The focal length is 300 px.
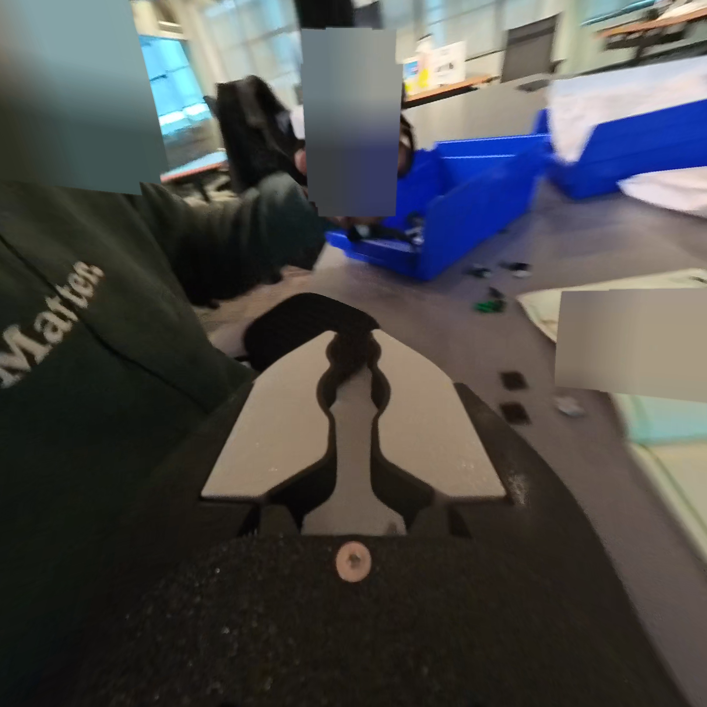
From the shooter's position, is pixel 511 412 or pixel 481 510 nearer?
pixel 481 510

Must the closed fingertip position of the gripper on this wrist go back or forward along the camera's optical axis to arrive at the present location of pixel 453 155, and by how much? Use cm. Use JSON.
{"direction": "forward", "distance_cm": 41.1}

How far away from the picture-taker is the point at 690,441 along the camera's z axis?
19.2cm

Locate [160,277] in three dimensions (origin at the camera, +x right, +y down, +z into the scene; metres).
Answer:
(-0.168, -0.066, 0.258)

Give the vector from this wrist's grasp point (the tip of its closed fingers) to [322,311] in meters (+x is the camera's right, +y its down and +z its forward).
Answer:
(-0.040, -0.046, 0.238)

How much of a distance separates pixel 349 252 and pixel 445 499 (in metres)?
0.474

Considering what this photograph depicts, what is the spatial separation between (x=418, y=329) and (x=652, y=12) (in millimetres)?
3842

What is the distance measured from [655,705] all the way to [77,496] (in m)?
0.202

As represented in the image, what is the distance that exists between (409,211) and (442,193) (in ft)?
0.317

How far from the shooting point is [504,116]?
0.920m

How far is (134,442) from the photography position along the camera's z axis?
173 millimetres

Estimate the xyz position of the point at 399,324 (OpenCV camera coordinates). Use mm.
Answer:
(55, -34, 352)

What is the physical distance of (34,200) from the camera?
0.177 meters

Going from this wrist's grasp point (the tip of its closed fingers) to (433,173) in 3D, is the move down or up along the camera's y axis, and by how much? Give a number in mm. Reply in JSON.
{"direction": "up", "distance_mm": 346}

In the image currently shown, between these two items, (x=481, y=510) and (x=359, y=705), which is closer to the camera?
(x=359, y=705)

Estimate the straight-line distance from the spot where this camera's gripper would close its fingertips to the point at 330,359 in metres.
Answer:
0.039

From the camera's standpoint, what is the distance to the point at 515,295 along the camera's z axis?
1.126 ft

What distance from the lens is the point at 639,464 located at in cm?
19.1

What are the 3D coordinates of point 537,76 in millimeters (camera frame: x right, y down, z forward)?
(801, -1207, 1294)

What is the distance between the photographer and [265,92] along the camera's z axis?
3.948ft

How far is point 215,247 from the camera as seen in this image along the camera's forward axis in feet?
1.218

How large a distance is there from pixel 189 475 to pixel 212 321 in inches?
18.69

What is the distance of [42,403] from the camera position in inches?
5.53

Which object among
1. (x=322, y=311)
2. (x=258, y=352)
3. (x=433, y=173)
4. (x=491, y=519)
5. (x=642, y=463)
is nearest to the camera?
(x=491, y=519)

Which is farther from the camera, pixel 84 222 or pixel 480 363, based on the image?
pixel 480 363

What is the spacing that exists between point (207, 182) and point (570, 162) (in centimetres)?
392.9

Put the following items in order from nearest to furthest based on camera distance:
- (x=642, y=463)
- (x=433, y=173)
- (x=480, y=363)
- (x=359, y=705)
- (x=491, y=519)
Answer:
(x=359, y=705) < (x=491, y=519) < (x=642, y=463) < (x=480, y=363) < (x=433, y=173)
